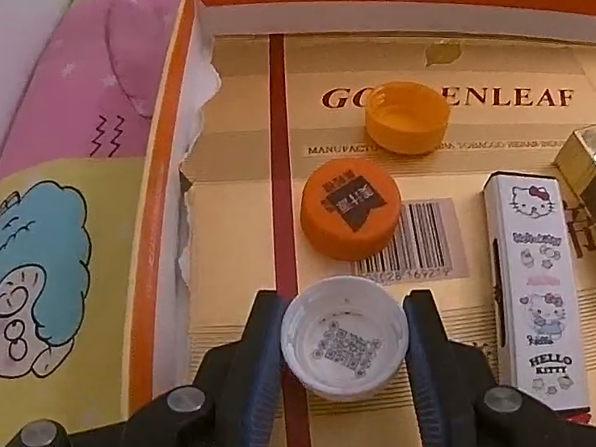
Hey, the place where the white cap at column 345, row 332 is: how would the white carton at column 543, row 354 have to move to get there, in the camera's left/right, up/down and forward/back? left: 55 millimetres / up: 11 millimetres / back: 7 millimetres
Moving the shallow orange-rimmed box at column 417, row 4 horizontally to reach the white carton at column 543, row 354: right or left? right
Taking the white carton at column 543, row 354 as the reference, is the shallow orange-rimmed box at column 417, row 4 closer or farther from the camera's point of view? farther
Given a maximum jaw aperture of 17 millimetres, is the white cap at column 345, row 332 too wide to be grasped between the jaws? yes
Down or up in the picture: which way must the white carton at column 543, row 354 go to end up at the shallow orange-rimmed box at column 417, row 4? up
